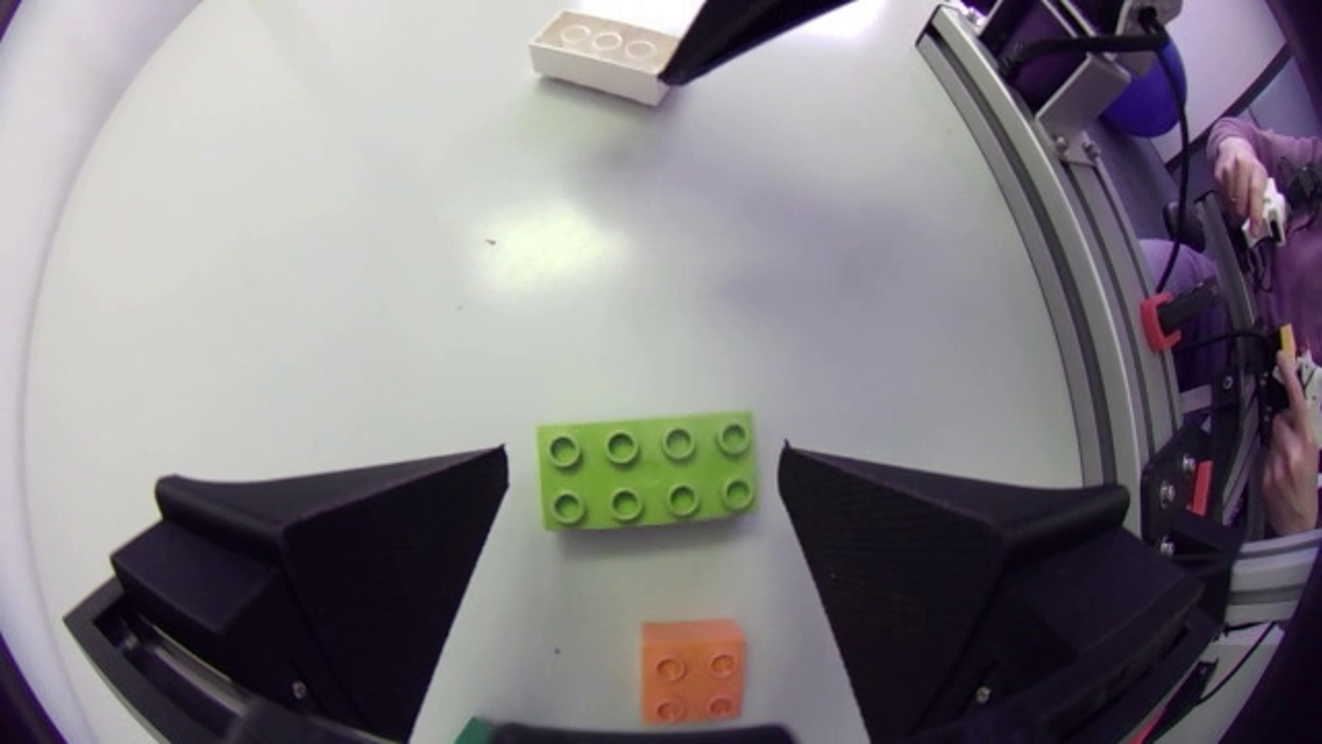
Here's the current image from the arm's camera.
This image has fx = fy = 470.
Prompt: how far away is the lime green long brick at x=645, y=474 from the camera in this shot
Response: Somewhere near 12.8 centimetres.

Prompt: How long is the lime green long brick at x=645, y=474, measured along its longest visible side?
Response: Estimated 6.1 centimetres.

